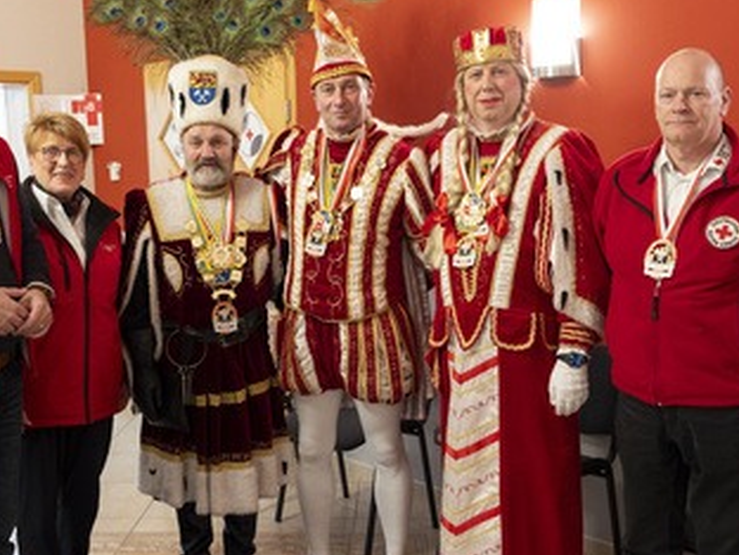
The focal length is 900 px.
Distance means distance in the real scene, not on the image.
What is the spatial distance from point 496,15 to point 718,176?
7.34 feet

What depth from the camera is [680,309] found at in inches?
88.1

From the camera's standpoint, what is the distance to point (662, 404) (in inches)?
90.4

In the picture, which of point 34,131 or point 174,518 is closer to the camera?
point 34,131

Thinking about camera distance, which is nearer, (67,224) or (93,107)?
(67,224)

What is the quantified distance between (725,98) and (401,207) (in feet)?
3.21

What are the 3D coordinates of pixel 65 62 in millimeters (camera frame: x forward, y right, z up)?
(6938, -2333, 1637)

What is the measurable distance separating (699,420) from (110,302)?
170 centimetres

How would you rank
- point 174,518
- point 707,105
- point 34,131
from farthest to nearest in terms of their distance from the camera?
point 174,518
point 34,131
point 707,105

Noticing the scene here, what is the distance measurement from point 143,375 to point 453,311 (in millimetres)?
998

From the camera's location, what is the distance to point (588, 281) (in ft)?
8.26

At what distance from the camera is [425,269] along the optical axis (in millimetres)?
2946

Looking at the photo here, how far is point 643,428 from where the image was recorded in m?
2.38

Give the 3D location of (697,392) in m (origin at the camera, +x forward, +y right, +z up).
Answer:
(2.23, 0.81, -0.29)

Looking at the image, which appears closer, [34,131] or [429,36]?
[34,131]

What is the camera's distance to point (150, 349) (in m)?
2.80

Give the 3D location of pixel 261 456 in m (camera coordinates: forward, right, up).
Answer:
(2.97, -0.36, -0.60)

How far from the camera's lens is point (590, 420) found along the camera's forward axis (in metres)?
3.25

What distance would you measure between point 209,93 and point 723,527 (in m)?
1.91

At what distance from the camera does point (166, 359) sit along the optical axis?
2852 mm

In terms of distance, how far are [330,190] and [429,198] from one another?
1.02 feet

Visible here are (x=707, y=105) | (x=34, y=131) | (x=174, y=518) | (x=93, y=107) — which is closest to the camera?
(x=707, y=105)

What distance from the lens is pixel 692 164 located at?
7.54ft
